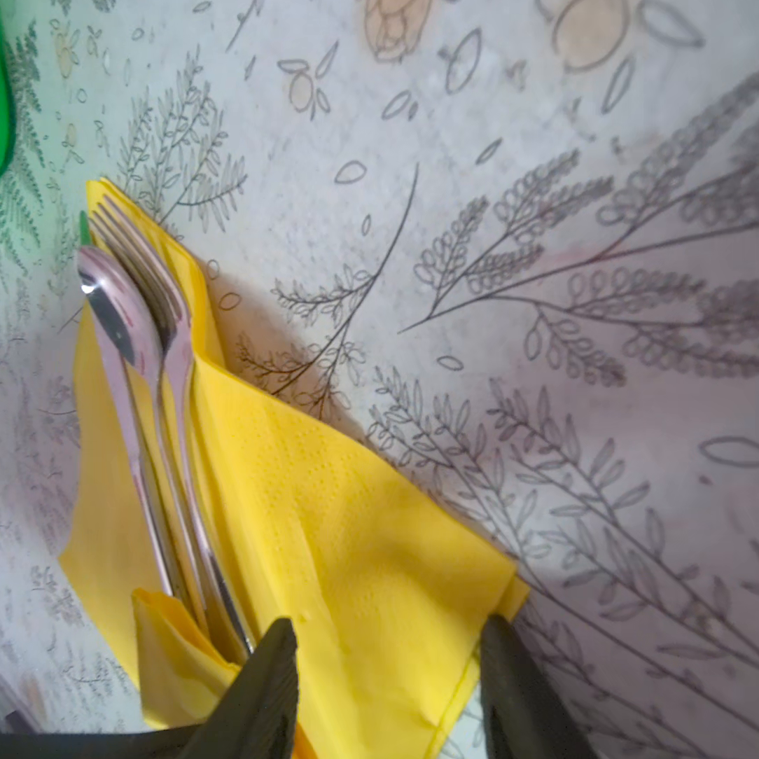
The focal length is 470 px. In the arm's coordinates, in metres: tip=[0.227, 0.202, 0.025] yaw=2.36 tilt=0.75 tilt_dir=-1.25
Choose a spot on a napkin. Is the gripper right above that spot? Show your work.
Napkin: pixel (343, 554)
Spot straight below the gripper: (423, 614)
Error right in the image ≈ -0.023 m
Error up in the image ≈ 0.007 m
Image right, in the arm's axes = (cos(yaw), sin(yaw)) = (cos(2.36), sin(2.36)) = (-0.710, 0.704)
Image up, in the arm's axes = (-sin(yaw), cos(yaw)) = (-0.704, -0.710)
Move = error right × image right + error up × image up = -0.023 × (-0.710, 0.704) + 0.007 × (-0.704, -0.710) = (0.011, -0.021) m
New position = tip + move = (0.227, 0.202) + (0.011, -0.021) = (0.238, 0.181) m
Length of the move = √(0.011² + (-0.021)²) = 0.024 m
Lined up (within 0.02 m)? 0.024 ≥ 0.02, so no
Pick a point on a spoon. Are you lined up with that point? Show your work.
Spoon: pixel (128, 341)
Spot straight below the gripper: (423, 614)
Error right in the image ≈ -0.116 m
Error up in the image ≈ 0.051 m
Image right, in the arm's axes = (cos(yaw), sin(yaw)) = (cos(2.36), sin(2.36)) = (-0.710, 0.704)
Image up, in the arm's axes = (-sin(yaw), cos(yaw)) = (-0.704, -0.710)
Move = error right × image right + error up × image up = -0.116 × (-0.710, 0.704) + 0.051 × (-0.704, -0.710) = (0.046, -0.118) m
New position = tip + move = (0.227, 0.202) + (0.046, -0.118) = (0.273, 0.084) m
Length of the move = √(0.046² + (-0.118)²) = 0.127 m
Lined up (within 0.02 m)? 0.127 ≥ 0.02, so no
